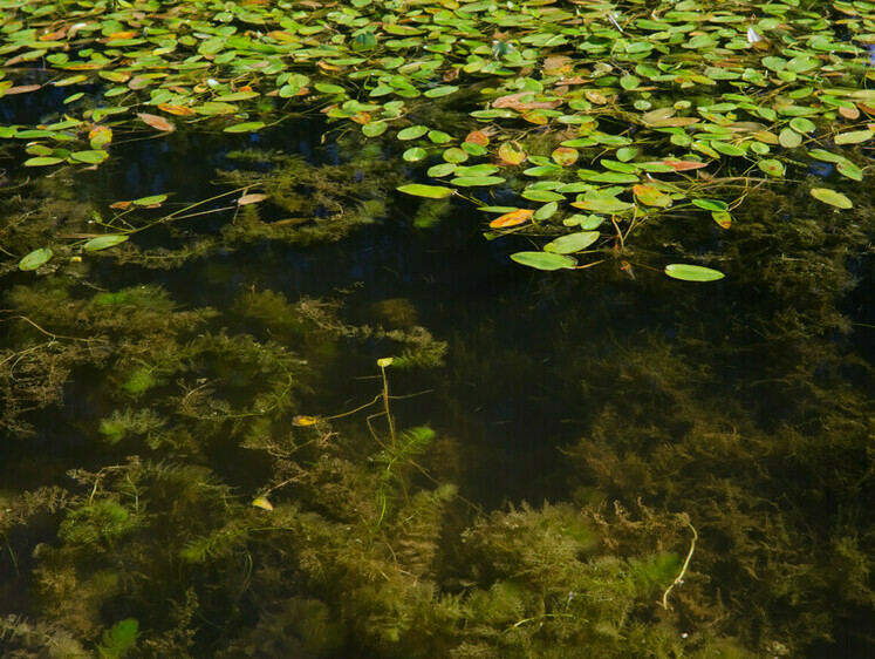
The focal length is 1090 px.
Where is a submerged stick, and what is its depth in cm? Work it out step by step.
Position in the image: (682, 569)
Edge pixels: (663, 607), (695, 528)
Size in pixels = sqrt((695 - 663)^2 + (607 - 528)^2) = 85 px
True size ≈ 8.5 cm
Depth = focal length * true size / size in pixels = 1090 * 8.5 / 85 = 109.0 cm
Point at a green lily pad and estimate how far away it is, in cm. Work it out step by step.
Position in the image: (544, 260)
Edge pixels: (511, 257), (576, 264)
Size in pixels = sqrt((576 - 511)^2 + (264 - 257)^2) = 65 px
True size ≈ 8.5 cm
Depth = focal length * true size / size in pixels = 1090 * 8.5 / 65 = 142.5 cm
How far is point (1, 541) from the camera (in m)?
1.151
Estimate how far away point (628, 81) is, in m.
1.844
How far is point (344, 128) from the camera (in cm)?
180.9
